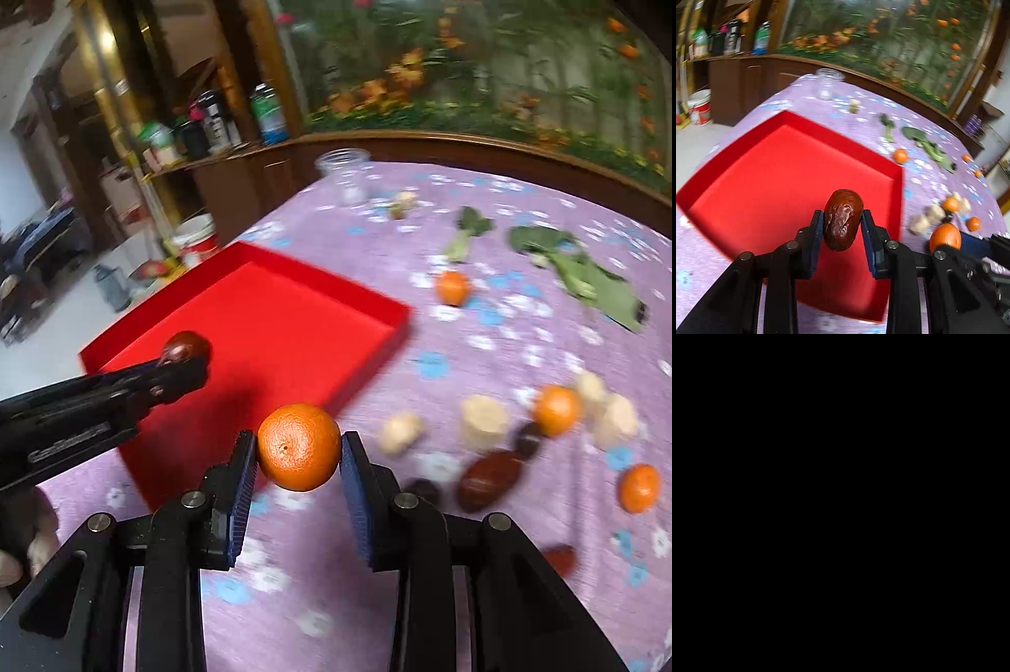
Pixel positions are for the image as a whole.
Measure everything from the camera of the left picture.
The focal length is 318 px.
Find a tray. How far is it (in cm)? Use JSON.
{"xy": [289, 321], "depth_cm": 29.6}
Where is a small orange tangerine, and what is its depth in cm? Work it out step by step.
Position in the image: (298, 446)
Edges: (258, 450), (341, 445)
Size in the image = √((341 − 258)² + (450 − 445)²) = 83 px
Actual size ≈ 3.0 cm
Depth = focal length × actual size ÷ size in the image = 318 × 3.0 ÷ 83 = 11.5 cm
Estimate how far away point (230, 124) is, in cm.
139.7
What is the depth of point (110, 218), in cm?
290.0
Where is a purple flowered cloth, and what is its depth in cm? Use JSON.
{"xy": [524, 504], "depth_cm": 14.1}
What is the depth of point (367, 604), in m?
0.131
